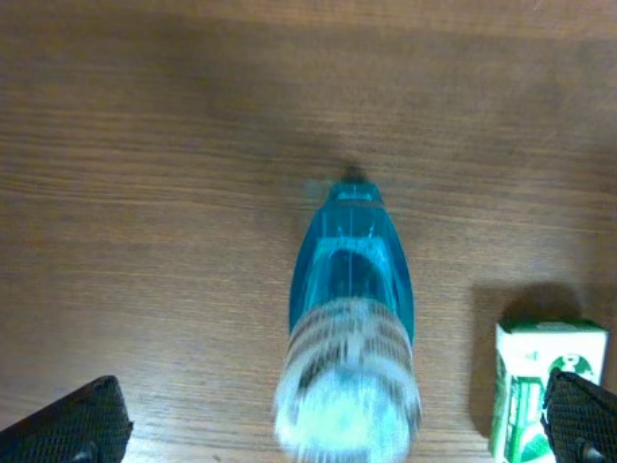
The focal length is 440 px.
Query: Assuming grippers parked at each side edge of the image and the closer one picks things up, will the left gripper pick up the soap box near (542,345)?
Result: no
Query: Going by the picture, should the soap box near (542,345) be shifted right or left to make it less off-centre?
Result: left
